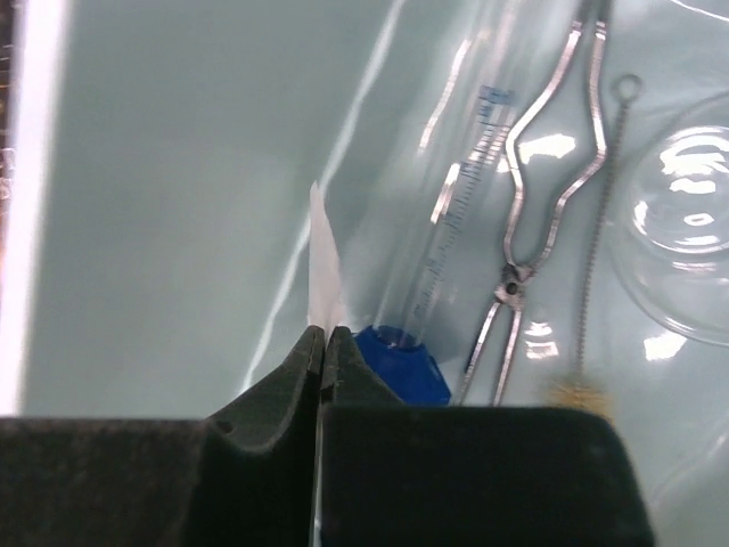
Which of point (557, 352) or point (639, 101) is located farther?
point (557, 352)

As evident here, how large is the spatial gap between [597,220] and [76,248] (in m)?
0.165

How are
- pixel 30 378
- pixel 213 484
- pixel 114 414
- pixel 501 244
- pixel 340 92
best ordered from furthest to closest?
pixel 501 244 → pixel 340 92 → pixel 114 414 → pixel 30 378 → pixel 213 484

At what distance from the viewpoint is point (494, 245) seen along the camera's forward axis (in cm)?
19.8

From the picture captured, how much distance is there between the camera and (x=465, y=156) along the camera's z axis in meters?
0.192

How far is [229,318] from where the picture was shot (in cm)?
17.9

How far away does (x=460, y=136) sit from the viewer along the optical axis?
191 millimetres

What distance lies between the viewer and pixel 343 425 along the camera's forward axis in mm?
34

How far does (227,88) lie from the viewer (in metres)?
0.116

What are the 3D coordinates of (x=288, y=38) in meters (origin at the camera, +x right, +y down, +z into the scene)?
(-0.020, -0.061, 0.128)

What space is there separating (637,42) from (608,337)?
0.337 feet

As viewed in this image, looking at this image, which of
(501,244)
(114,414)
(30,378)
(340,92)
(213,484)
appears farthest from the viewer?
(501,244)

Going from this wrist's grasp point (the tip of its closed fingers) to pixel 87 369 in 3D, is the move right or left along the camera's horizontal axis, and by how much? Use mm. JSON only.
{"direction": "left", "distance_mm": 60}

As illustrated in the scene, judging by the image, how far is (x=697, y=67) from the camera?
0.515ft

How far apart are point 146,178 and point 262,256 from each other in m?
0.072

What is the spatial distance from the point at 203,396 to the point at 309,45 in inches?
5.25

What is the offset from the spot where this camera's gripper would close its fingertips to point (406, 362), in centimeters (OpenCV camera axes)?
(2.7, 1.5, 4.0)

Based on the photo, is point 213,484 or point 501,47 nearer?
point 213,484

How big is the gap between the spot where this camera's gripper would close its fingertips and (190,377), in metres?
0.060

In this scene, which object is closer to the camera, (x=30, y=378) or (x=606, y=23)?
(x=30, y=378)

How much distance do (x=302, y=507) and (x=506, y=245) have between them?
15.0cm

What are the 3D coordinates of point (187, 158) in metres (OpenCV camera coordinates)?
(-0.042, -0.027, 0.116)

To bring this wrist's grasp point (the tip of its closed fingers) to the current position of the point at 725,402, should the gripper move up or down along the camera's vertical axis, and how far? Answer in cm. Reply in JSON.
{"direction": "down", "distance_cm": 2.7}

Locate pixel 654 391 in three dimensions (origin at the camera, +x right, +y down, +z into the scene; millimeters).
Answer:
(109, 44, 186)

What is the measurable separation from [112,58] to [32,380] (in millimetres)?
75

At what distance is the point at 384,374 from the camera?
0.188 m

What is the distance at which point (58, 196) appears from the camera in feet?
0.299
